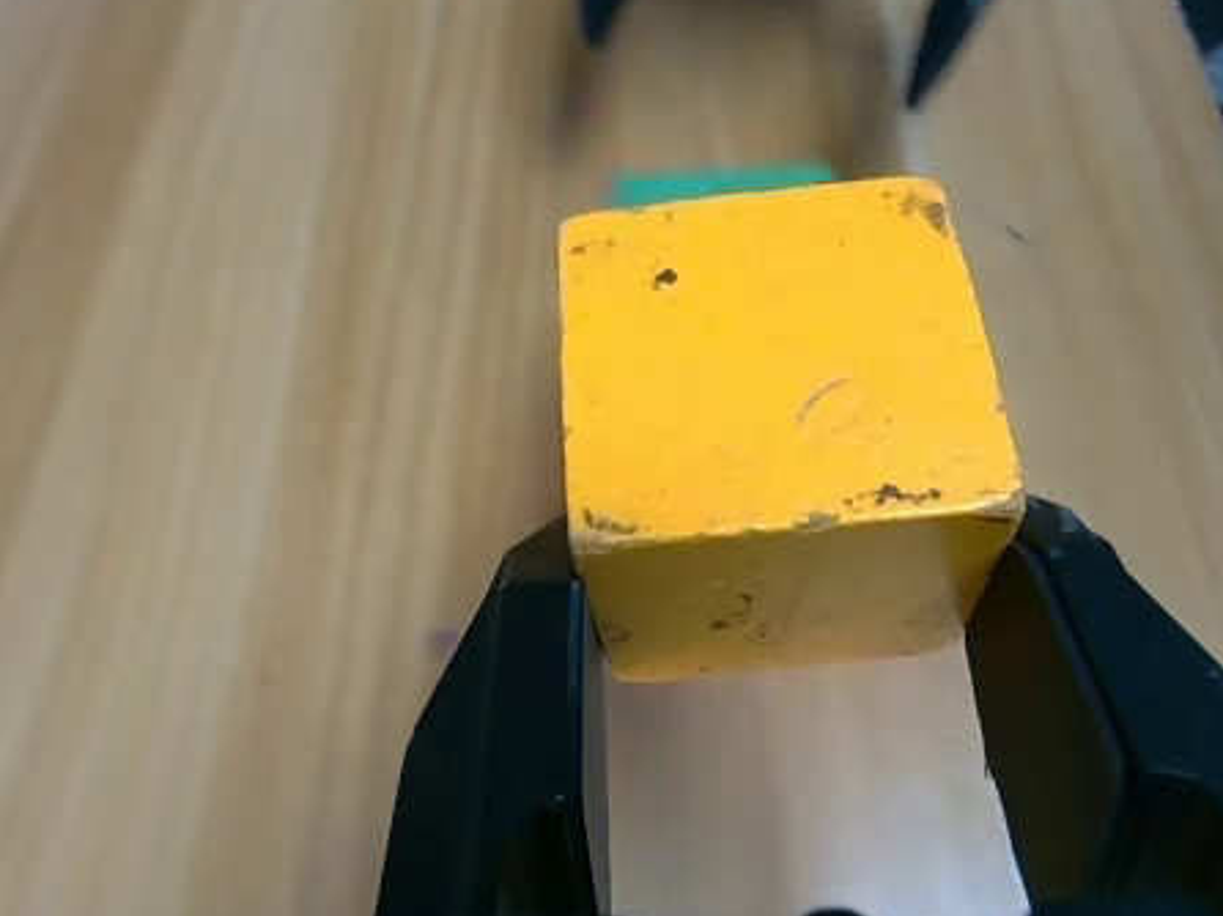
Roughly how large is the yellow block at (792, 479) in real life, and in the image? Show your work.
Physical size: about 5.3 cm
Edge pixels: (761, 192), (812, 661)
Size in pixels = sqrt((812 - 761)^2 + (661 - 192)^2) = 472 px
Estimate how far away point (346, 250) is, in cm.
28.5
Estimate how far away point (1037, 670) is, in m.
0.099
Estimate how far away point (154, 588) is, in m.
0.236
